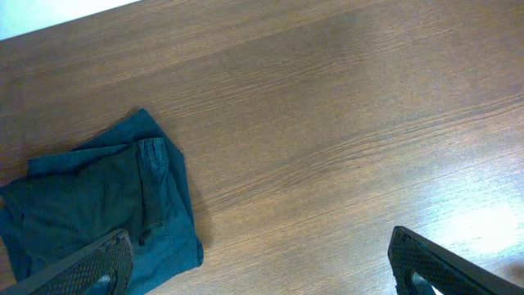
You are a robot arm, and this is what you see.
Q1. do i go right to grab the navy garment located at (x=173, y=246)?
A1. no

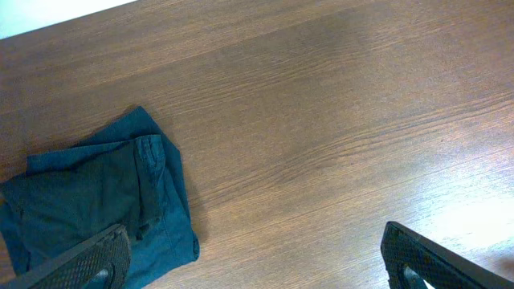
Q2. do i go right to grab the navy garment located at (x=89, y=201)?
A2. no

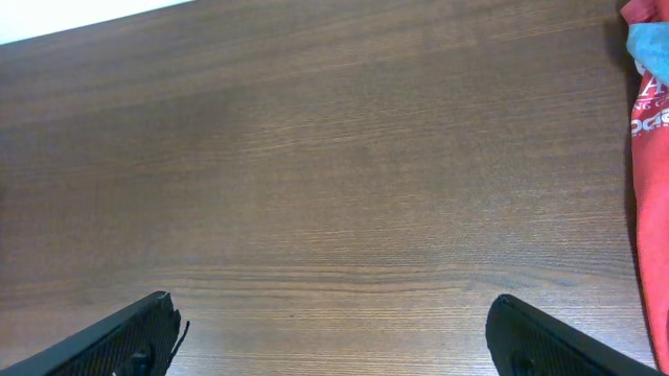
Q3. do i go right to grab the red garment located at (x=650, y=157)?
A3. yes

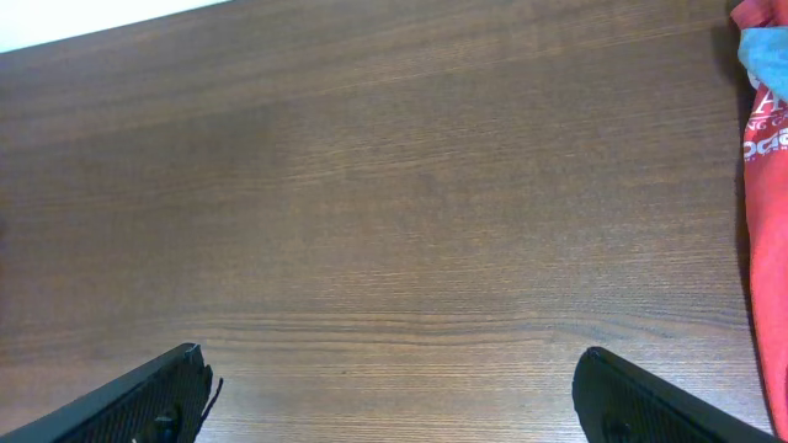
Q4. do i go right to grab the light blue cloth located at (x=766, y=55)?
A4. yes

